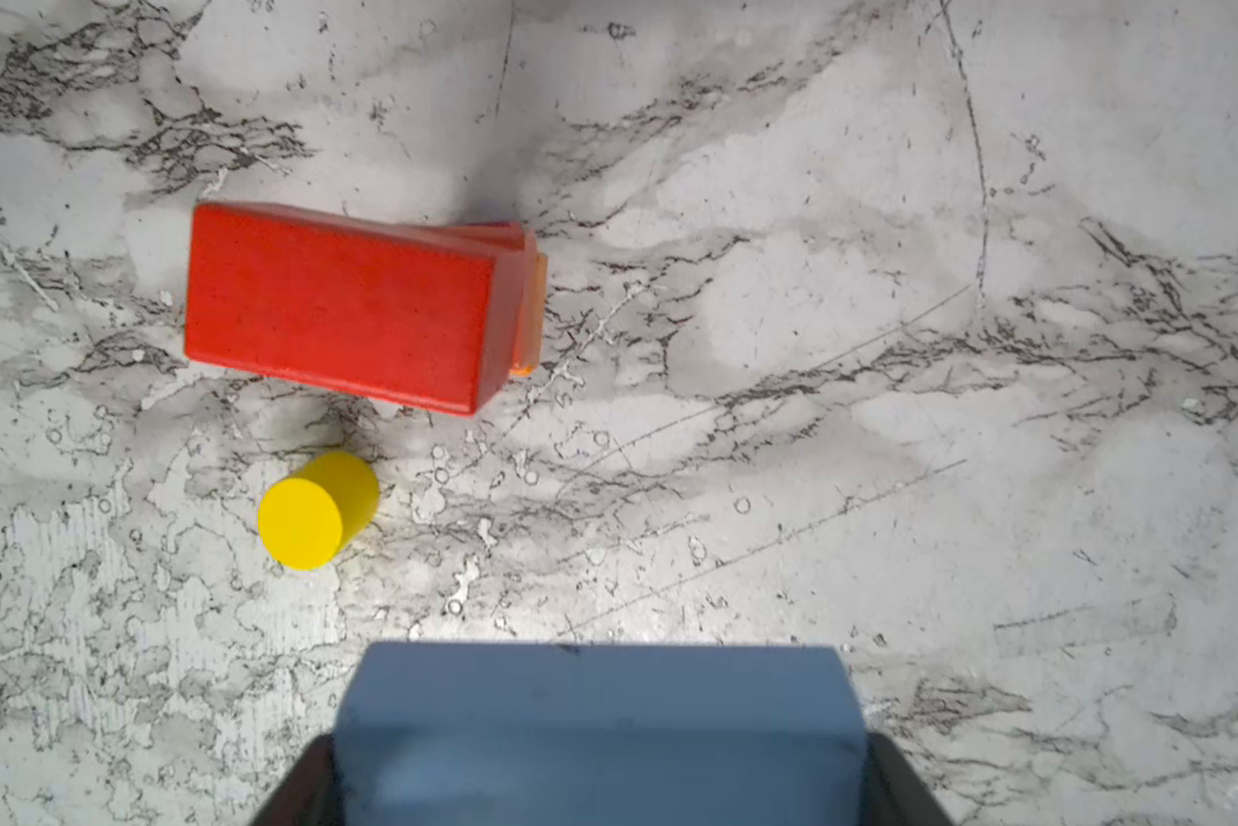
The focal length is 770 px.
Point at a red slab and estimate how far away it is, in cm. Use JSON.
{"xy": [342, 306], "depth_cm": 14.4}
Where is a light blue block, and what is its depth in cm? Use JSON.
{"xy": [598, 790], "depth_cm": 8.3}
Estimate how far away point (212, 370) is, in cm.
28.3
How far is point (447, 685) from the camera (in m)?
0.088
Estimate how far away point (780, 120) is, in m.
0.248
